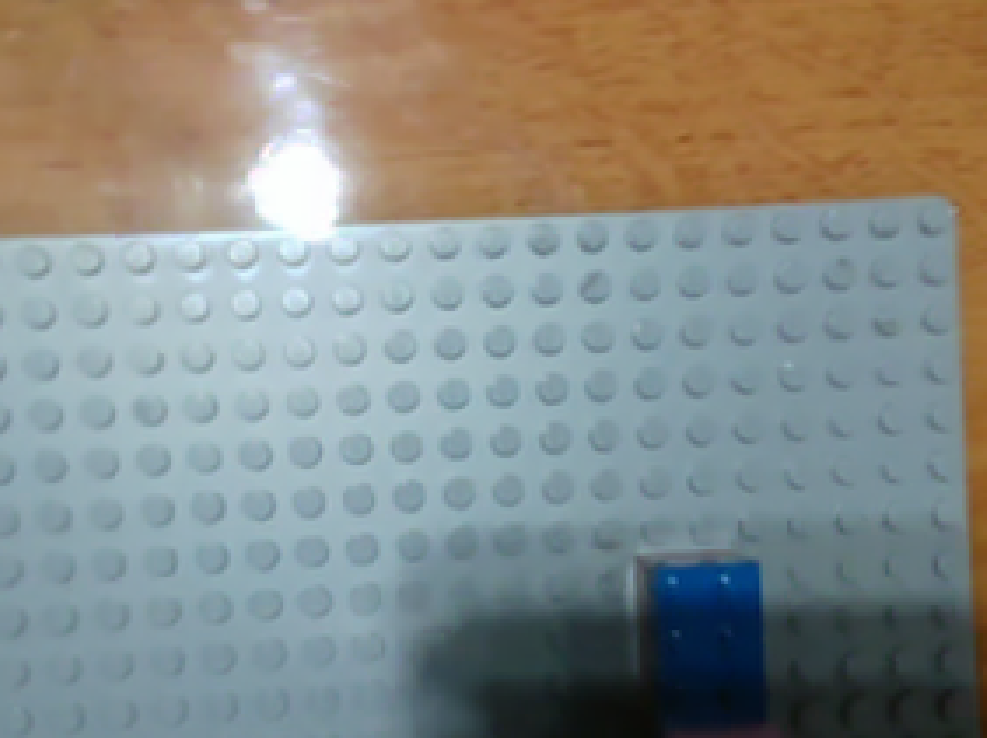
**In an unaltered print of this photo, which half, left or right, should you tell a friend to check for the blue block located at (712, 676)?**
right

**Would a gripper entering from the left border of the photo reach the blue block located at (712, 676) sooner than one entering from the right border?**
no

